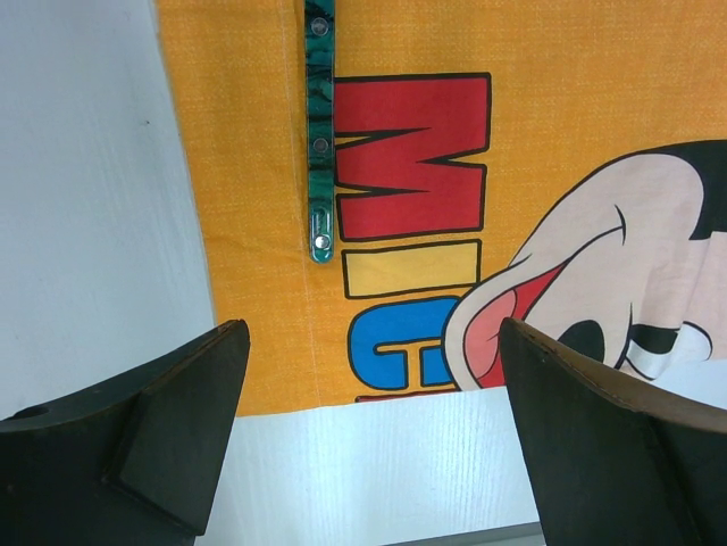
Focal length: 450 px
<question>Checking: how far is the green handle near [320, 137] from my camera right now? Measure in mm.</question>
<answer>It's 193 millimetres away.</answer>
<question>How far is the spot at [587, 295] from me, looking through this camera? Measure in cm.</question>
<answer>25.6 centimetres from the camera.</answer>
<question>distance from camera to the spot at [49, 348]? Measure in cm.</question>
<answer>The camera is 22.5 centimetres from the spot at [49, 348].</answer>
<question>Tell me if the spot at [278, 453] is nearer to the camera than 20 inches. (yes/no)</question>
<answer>Yes</answer>
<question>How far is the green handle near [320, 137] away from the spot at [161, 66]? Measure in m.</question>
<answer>It comes to 0.070 metres.</answer>
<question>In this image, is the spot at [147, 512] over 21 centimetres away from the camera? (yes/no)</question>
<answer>No</answer>
